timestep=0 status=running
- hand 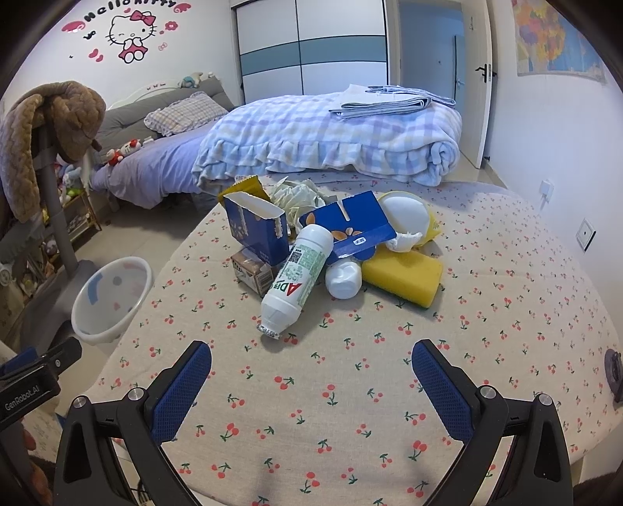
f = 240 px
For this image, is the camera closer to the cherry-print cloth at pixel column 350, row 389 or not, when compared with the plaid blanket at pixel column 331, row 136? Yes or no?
yes
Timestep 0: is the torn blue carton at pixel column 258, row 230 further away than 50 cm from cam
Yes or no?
no
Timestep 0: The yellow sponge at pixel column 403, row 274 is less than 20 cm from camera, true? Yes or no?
no
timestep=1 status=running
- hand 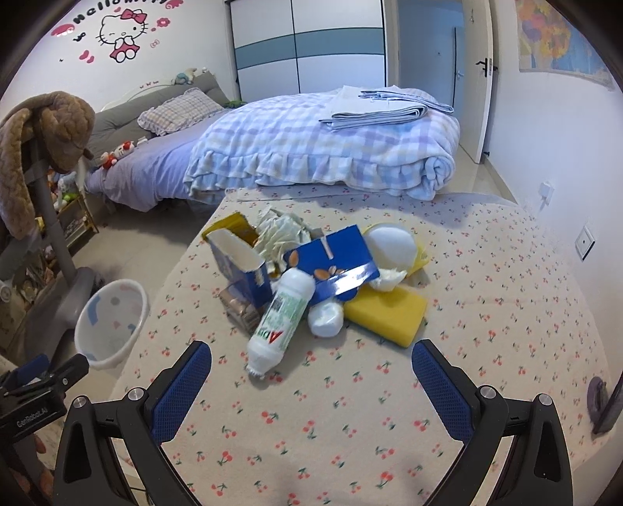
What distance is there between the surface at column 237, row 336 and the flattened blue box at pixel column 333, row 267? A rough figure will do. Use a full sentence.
The distance from the surface at column 237, row 336 to the flattened blue box at pixel column 333, row 267 is 14 cm.
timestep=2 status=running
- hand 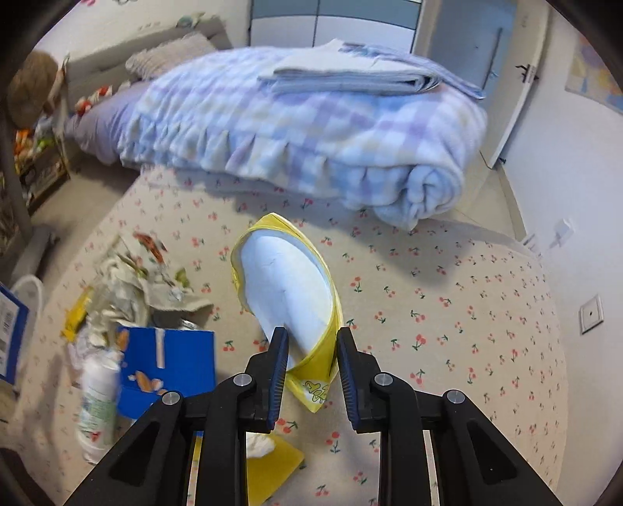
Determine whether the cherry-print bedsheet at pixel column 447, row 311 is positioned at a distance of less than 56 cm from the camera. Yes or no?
yes
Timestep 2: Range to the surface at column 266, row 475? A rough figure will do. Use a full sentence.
The surface at column 266, row 475 has a depth from the camera of 12 cm.
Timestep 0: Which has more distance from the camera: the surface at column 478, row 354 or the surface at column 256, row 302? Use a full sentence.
Of the two, the surface at column 256, row 302 and the surface at column 478, row 354, the farther is the surface at column 256, row 302.
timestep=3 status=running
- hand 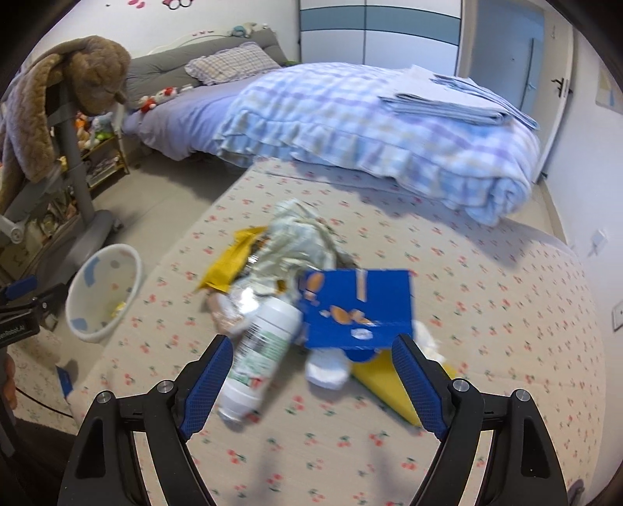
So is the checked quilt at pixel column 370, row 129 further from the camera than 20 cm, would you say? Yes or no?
yes
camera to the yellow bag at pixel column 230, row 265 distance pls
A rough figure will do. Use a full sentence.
The range from the camera to the yellow bag at pixel column 230, row 265 is 24 cm.
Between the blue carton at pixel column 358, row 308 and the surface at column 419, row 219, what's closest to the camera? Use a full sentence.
Depth-wise, of the blue carton at pixel column 358, row 308 and the surface at column 419, row 219, the nearer is the blue carton at pixel column 358, row 308.
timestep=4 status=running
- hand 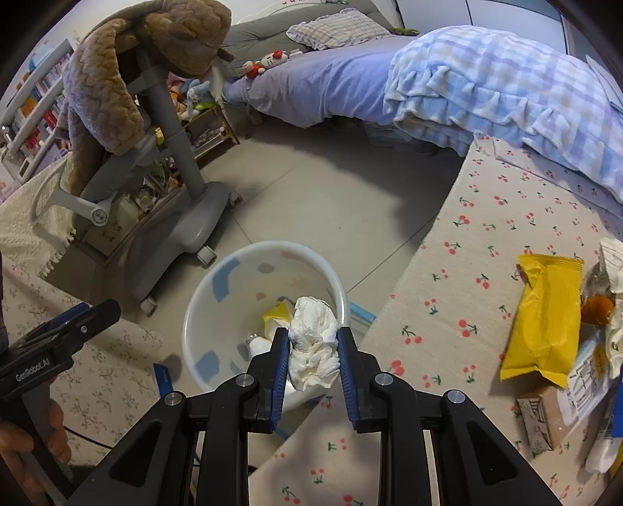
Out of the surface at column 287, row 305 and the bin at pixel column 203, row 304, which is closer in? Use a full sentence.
Between the surface at column 287, row 305 and the bin at pixel column 203, row 304, the lens is nearest to the bin at pixel column 203, row 304.
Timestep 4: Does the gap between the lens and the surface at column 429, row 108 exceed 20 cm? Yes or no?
yes
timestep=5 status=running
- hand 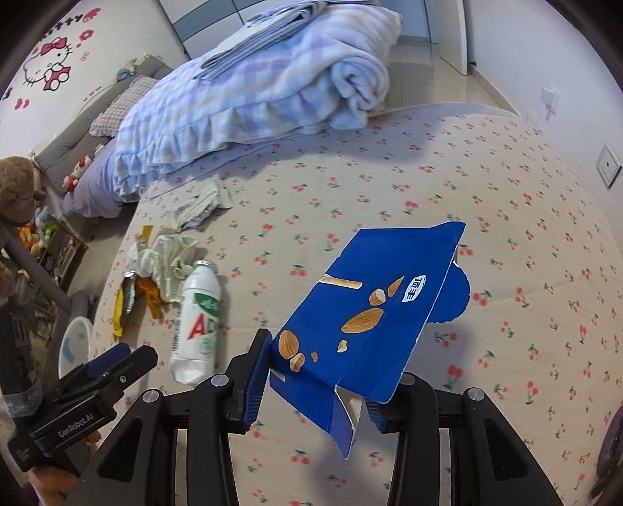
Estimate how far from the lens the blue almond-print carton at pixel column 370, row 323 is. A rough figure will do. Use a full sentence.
The distance from the camera to the blue almond-print carton at pixel column 370, row 323 is 9 cm.
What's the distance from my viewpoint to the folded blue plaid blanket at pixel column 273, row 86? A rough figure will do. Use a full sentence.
From the viewpoint of this photo, the folded blue plaid blanket at pixel column 273, row 86 is 23 cm away.
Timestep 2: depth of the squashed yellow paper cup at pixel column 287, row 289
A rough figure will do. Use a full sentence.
The range from the camera to the squashed yellow paper cup at pixel column 287, row 289 is 12 cm.
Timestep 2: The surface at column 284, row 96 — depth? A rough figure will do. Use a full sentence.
The distance between the camera and the surface at column 284, row 96 comes out to 23 cm.
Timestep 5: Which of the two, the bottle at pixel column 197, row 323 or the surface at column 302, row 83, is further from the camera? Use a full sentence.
Comparing the surface at column 302, row 83 and the bottle at pixel column 197, row 323, the more distant object is the surface at column 302, row 83.
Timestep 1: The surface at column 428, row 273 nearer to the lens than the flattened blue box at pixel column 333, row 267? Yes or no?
no
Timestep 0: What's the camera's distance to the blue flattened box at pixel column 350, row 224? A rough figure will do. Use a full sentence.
The picture puts the blue flattened box at pixel column 350, row 224 at a depth of 27 cm.
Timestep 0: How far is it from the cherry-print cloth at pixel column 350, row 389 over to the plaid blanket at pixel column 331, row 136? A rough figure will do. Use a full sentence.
The straight-line distance between the cherry-print cloth at pixel column 350, row 389 and the plaid blanket at pixel column 331, row 136 is 45 cm.
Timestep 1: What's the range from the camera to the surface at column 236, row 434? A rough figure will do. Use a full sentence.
Looking through the camera, the surface at column 236, row 434 is about 19 cm away.
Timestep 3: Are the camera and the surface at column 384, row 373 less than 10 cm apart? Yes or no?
no
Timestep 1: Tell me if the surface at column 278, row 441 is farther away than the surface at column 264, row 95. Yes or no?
no
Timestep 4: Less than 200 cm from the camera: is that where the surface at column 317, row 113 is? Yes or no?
yes
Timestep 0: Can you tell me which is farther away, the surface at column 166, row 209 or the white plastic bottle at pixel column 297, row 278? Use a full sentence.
Checking the surface at column 166, row 209 against the white plastic bottle at pixel column 297, row 278, the farther from the camera turns out to be the surface at column 166, row 209.
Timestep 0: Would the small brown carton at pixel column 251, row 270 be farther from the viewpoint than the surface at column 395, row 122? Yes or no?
no
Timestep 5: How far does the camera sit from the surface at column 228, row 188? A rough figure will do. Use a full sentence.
Relative to the camera, the surface at column 228, row 188 sits at a depth of 31 cm.
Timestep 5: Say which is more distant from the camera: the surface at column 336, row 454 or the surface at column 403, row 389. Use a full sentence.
When the surface at column 336, row 454 and the surface at column 403, row 389 are compared by camera distance, the farther is the surface at column 336, row 454.
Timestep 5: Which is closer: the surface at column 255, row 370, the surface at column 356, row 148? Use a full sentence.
Looking at the surface at column 255, row 370 and the surface at column 356, row 148, what sits nearer the lens is the surface at column 255, row 370.
